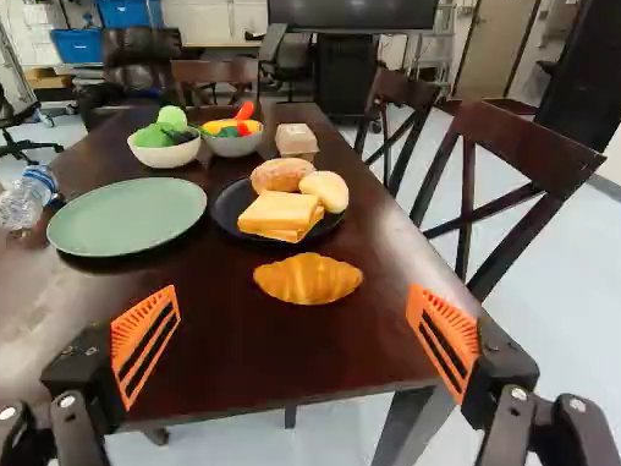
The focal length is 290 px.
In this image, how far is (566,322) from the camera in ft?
4.24

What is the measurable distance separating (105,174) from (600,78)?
3459 millimetres

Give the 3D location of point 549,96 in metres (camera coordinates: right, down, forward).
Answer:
(2.184, -1.255, 2.697)

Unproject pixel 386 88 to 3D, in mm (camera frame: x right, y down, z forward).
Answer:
(289, -550, 1113)

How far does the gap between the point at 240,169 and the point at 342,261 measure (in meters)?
0.39

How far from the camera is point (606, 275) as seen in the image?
1546 mm

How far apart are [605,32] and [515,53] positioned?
283.1cm

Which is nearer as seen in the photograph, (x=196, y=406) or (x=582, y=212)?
(x=196, y=406)

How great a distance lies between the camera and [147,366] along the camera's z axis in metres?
0.14

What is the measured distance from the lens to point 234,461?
80.5 centimetres

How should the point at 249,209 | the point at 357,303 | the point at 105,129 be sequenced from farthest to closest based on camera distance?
the point at 105,129 → the point at 249,209 → the point at 357,303

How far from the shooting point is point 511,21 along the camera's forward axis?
14.102ft

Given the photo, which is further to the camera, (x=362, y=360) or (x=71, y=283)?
(x=71, y=283)

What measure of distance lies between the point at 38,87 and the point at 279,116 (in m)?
3.57

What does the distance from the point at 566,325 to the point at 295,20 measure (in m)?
3.15

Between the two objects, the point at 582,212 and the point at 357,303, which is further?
the point at 582,212

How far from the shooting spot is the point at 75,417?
93 mm

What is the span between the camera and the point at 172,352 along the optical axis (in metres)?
0.31

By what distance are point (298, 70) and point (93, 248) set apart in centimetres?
350.0

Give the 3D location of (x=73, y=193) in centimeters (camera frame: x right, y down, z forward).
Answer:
(-49.1, -8.2, 57.7)

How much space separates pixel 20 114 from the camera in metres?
2.20

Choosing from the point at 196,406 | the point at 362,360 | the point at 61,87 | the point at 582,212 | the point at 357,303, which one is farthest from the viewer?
the point at 61,87

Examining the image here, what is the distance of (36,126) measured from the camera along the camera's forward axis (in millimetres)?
3101
